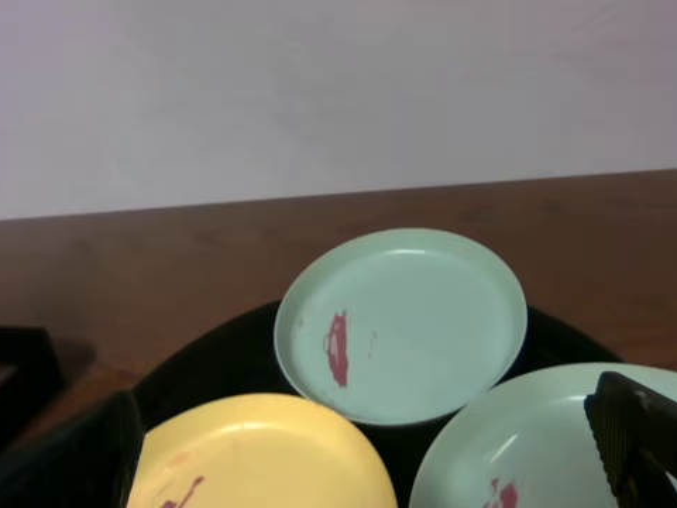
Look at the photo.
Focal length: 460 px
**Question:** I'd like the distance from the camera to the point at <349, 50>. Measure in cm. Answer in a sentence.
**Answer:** The picture puts the point at <349, 50> at a depth of 53.7 cm.

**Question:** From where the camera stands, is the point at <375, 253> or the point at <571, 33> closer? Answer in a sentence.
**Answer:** Comparing the point at <375, 253> with the point at <571, 33>, the nearer to the camera is the point at <375, 253>.

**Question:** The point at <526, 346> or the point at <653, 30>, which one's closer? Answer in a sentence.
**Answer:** Of the point at <526, 346> and the point at <653, 30>, the one nearer the lens is the point at <526, 346>.

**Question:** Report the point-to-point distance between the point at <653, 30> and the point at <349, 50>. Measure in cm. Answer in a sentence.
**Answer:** In the real scene, the point at <653, 30> and the point at <349, 50> are separated by 32.9 cm, point to point.

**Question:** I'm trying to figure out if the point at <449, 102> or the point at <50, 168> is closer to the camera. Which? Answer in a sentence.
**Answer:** Between the point at <449, 102> and the point at <50, 168>, the one more in the foreground is the point at <449, 102>.

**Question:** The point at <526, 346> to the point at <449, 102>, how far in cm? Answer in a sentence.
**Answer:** distance from the point at <526, 346> to the point at <449, 102> is roughly 33.6 cm

